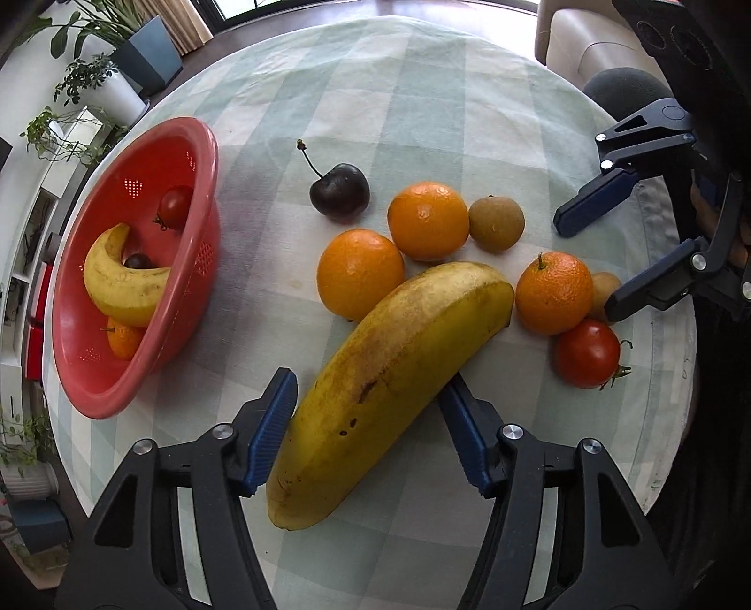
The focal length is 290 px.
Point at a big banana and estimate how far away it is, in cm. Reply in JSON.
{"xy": [385, 389], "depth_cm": 8.8}
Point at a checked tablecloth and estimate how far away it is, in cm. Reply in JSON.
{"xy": [375, 94], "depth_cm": 17.5}
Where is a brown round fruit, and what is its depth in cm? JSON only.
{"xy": [497, 224], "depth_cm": 11.7}
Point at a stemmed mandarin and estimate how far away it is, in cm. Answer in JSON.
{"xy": [554, 293], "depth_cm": 9.7}
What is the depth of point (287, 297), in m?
0.150
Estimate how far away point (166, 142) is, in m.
0.141
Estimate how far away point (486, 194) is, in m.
0.143
